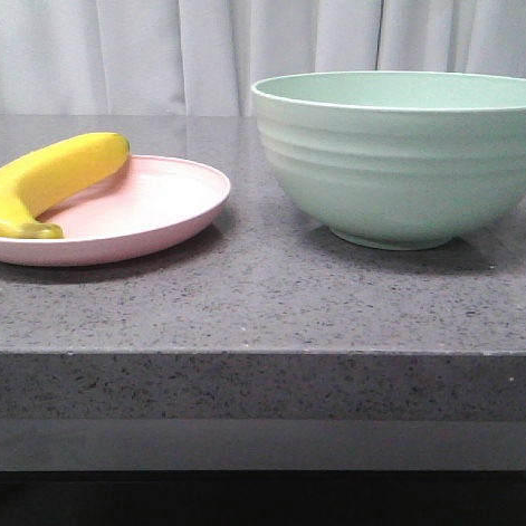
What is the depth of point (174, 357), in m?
0.253
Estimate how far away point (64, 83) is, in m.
0.836
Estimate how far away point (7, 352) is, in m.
0.253
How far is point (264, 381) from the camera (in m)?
0.256
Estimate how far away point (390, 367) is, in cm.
25.2
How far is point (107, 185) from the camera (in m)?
0.466
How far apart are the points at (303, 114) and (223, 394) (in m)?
0.152
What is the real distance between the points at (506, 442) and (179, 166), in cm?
31.5
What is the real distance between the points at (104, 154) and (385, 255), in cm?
23.3
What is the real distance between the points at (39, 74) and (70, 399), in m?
0.706
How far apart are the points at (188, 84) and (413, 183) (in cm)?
60.8
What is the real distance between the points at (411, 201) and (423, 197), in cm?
0.7
